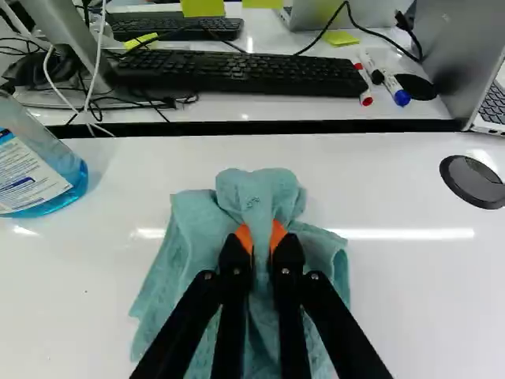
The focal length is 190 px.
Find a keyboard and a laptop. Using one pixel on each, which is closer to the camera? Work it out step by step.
Keyboard: at (271, 74), depth ≈ 31.8 cm
Laptop: at (302, 15), depth ≈ 44.1 cm
Comparison: 31.8 < 44.1
Closer: keyboard
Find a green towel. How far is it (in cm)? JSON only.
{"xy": [260, 197], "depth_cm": 15.3}
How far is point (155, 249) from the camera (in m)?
0.200
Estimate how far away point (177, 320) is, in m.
0.097
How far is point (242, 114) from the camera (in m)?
0.308
